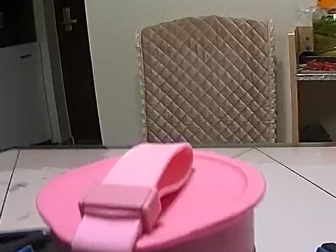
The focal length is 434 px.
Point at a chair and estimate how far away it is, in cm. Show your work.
Position in the image: (206, 78)
Edges: (141, 84), (276, 78)
Span in the image = sqrt((276 - 141)^2 + (84 - 78)^2) = 135 px
True span: about 41.4 cm
Depth = focal length * true span / span in the image = 434 * 41.4 / 135 = 133.1 cm
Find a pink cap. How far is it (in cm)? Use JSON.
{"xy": [155, 218], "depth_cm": 13.9}
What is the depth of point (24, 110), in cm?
301.8
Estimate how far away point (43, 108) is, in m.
3.24
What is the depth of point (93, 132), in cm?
332.9
